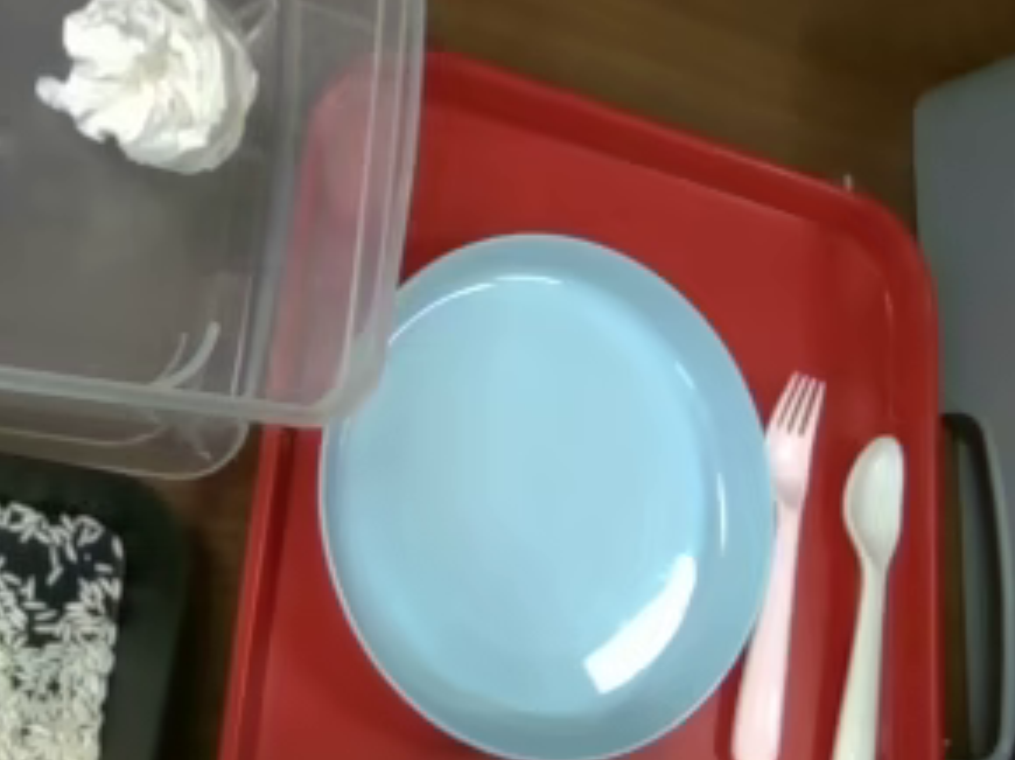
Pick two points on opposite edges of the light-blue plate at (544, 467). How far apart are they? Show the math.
Actual span ≈ 18.2 cm
Edge pixels: (438, 728), (665, 285)
Span in the image = sqrt((665 - 438)^2 + (728 - 285)^2) = 498 px
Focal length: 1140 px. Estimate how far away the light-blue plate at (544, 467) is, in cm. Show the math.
Depth = focal length * actual span / span in the image = 1140 * 18.2 / 498 = 41.7 cm
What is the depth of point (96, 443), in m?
0.34
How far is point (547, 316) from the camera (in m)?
0.43
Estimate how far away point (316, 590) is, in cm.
37.1
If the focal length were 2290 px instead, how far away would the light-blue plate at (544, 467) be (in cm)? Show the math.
Depth = focal length * actual span / span in the image = 2290 * 18.2 / 498 = 83.7 cm
